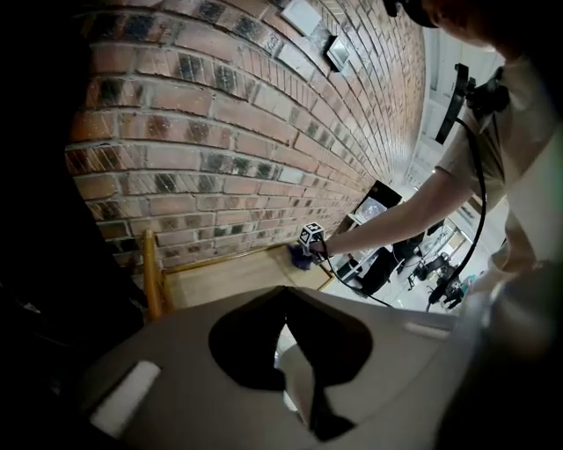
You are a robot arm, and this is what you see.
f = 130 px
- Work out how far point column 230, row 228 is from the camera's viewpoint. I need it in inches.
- Roughly 18.4 inches.
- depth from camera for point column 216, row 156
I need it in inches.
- Roughly 10.8 inches.
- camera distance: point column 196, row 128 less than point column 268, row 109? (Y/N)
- Y.
